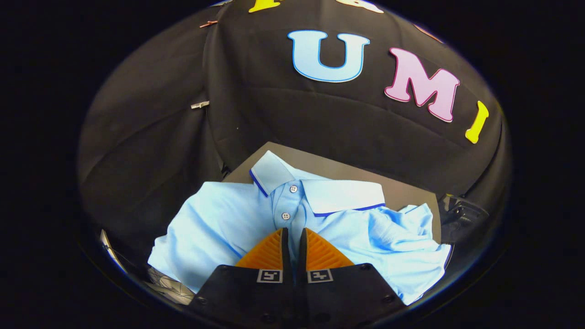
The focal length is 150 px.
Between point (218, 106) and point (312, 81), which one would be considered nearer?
point (312, 81)

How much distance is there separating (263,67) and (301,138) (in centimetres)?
44.0

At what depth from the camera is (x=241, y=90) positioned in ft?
1.973

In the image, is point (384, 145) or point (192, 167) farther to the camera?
point (192, 167)

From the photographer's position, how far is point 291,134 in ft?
2.371

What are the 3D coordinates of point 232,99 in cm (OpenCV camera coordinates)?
(-32.7, -42.0, 64.0)

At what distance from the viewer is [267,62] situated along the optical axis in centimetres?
47.4

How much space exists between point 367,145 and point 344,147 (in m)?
0.116

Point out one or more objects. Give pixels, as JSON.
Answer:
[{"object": "pale blue polo shirt", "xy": [219, 224]}]

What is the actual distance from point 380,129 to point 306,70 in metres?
0.427

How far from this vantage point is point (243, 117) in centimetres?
72.0

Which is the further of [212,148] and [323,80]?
[212,148]

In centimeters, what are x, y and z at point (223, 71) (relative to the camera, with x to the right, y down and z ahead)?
(-35.9, -56.4, 51.9)

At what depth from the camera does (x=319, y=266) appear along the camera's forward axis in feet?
0.247

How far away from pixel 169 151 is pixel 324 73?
853 millimetres

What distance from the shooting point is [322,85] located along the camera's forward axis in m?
0.508

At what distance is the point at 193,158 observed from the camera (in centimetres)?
72.1

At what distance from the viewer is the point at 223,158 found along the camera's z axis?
2.824ft
